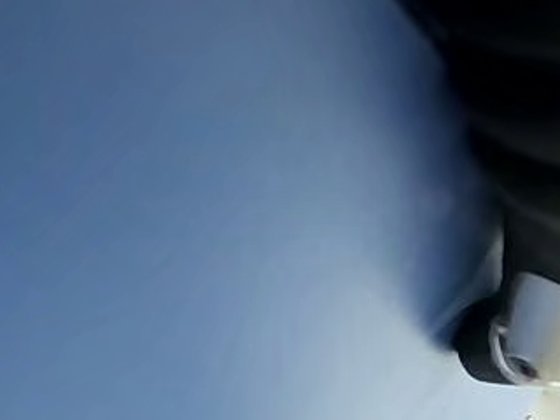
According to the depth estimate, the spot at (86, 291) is 57 millimetres from the camera.
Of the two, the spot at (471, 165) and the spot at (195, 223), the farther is the spot at (471, 165).
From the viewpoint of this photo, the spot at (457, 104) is 80 millimetres away.
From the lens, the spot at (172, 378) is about 66 millimetres away.
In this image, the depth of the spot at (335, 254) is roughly 76 millimetres.
